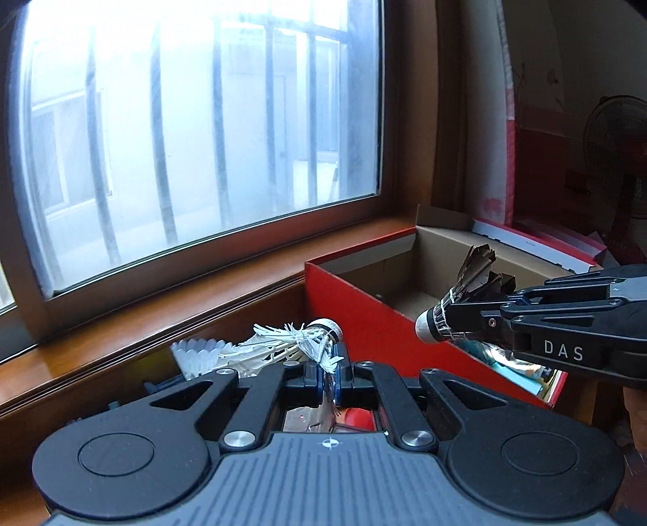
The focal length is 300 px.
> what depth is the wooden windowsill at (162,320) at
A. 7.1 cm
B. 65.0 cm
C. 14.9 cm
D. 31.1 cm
D
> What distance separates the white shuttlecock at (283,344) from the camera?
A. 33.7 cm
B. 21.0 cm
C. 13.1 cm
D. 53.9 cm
C
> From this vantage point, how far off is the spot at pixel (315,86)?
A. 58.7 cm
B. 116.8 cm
A
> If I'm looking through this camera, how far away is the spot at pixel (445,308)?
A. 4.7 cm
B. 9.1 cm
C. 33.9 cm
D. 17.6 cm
D
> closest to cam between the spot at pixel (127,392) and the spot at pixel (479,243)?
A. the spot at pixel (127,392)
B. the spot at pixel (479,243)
A
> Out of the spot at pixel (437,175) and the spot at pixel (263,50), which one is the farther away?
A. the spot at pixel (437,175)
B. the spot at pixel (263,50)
A
